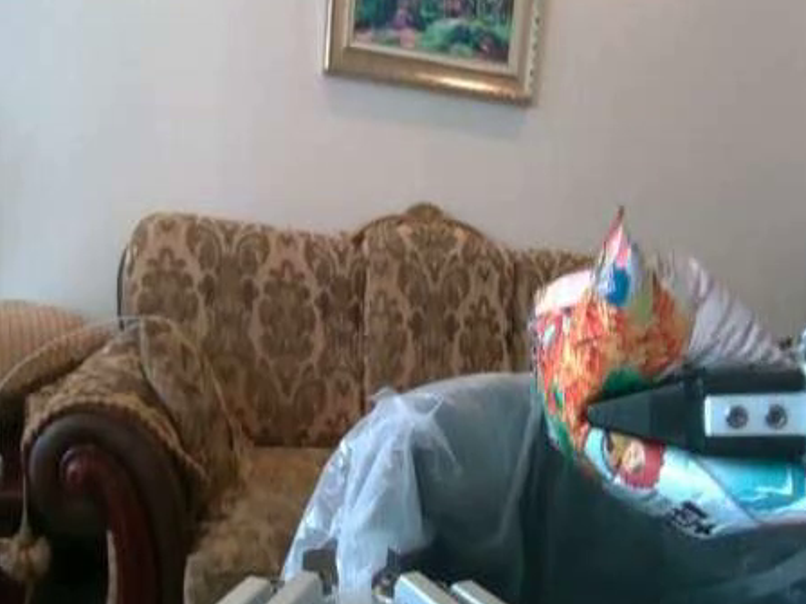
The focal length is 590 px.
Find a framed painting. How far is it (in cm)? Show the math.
Position in the image: (435, 11)
Opposite edges: (328, 6), (542, 18)
Apparent size = √((542 - 328)² + (18 - 6)²) = 214 px
True size ≈ 78.7 cm
Depth = focal length · true size / apparent size = 590 · 78.7 / 214 = 217.0 cm
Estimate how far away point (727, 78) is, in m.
2.307
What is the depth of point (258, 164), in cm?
200.9
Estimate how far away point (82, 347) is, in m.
1.593
